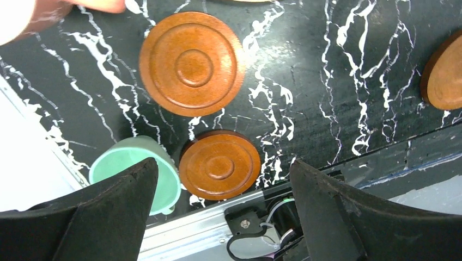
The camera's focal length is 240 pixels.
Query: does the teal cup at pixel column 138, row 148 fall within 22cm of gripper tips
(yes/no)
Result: yes
